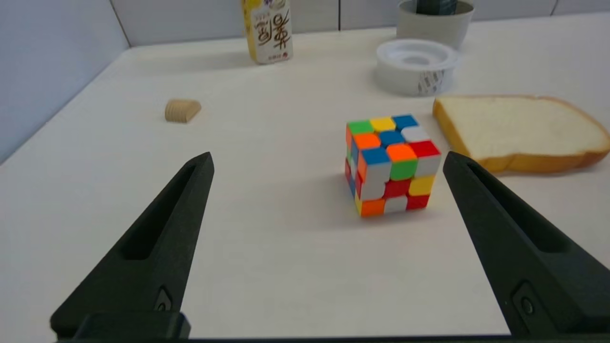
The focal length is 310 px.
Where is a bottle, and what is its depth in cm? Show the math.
Location: (268, 22)
Opposite edges: (245, 32), (291, 29)
Apparent size = √((291 − 245)² + (32 − 29)²) = 46 px
Physical size ≈ 7.0 cm
Depth = focal length × physical size ÷ apparent size = 310 × 7.0 ÷ 46 = 47.2 cm
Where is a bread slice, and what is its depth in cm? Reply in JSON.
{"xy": [528, 134], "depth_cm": 28.0}
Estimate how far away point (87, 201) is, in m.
0.28
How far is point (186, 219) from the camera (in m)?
0.09
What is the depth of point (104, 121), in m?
0.39
